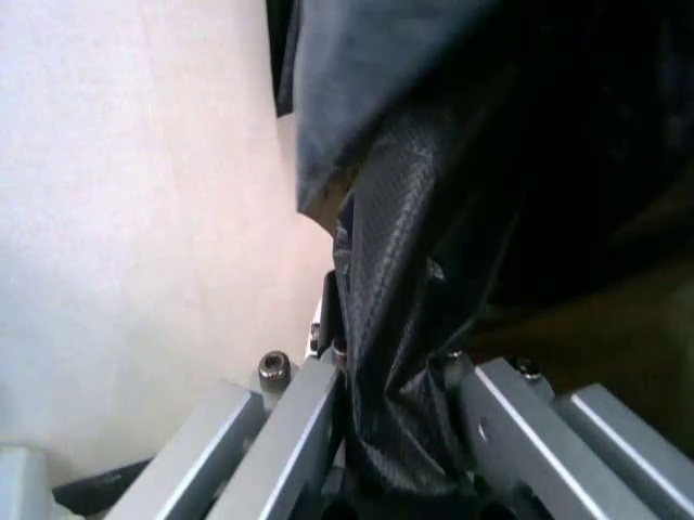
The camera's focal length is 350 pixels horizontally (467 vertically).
0.2 m: is the spot at [3, 350] farther than that from the camera? Yep
From where this photo was taken, how far away is the spot at [219, 186]? 0.337 m.
What is the distance between the camera and the spot at [34, 442]? 0.415 m.
Give me the depth of the spot at [240, 102]. Roughly 0.306 m.
If you measured straight from the spot at [34, 442] to the spot at [271, 41] with a ruler, what would you get? My estimate is 0.453 m.
What depth would a depth sensor at the camera report for the spot at [37, 364]? That's 0.369 m.
The spot at [60, 291]: less than 0.2 m from camera? Nope
